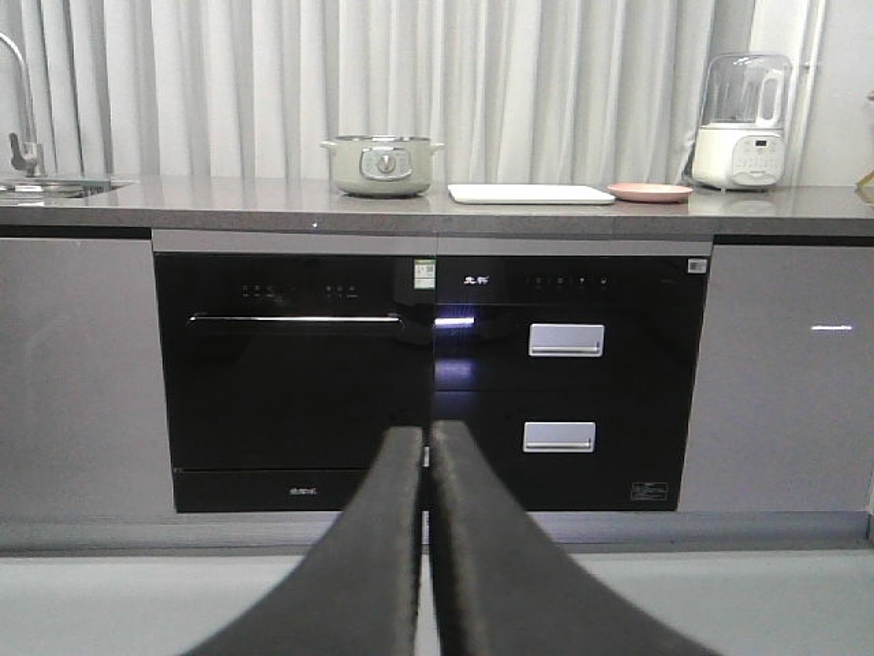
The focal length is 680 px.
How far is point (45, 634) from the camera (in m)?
1.363
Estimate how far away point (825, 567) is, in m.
1.606
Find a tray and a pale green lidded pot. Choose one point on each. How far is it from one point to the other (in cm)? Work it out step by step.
Tray: pixel (531, 196), depth ≈ 164.5 cm
Pale green lidded pot: pixel (384, 167), depth ≈ 155.2 cm
Gap in the image plane ≈ 35.7 cm
Depth gap = 164.5 − 155.2 = 9.3 cm
Total distance = √(gap in the image plane² + depth gap²) = √(35.7² + 9.3²) = 36.9 cm
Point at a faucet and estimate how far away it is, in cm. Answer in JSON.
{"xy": [26, 107], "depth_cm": 187.4}
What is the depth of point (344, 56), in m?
1.897
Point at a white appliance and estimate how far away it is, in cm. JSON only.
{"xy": [738, 137], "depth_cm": 177.6}
